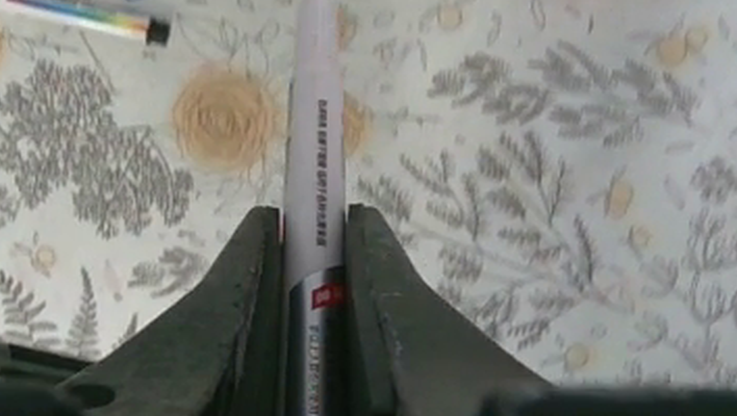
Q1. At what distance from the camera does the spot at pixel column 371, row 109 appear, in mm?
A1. It's 356 mm away.

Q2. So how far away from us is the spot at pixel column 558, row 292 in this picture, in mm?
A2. That's 376 mm.

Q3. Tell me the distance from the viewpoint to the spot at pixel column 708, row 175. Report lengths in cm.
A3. It's about 37.0 cm away.

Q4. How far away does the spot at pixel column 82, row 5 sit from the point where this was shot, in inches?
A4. Close to 13.4 in.

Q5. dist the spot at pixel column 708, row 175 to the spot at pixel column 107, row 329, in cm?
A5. Around 25.1 cm.

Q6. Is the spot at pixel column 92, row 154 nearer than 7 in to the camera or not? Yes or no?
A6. No

